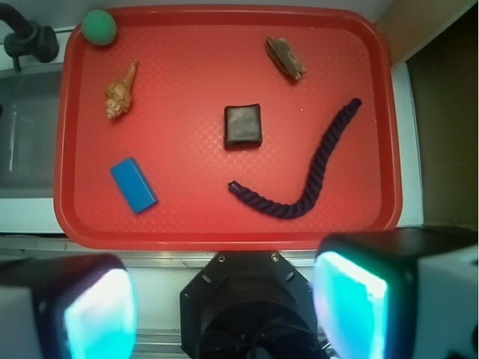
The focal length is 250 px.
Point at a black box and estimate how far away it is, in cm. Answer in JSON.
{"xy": [243, 125], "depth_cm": 29.2}
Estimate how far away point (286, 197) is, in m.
0.298
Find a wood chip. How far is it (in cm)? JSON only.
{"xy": [285, 57], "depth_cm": 30.2}
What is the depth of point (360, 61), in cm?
31.5
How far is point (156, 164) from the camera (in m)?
0.302
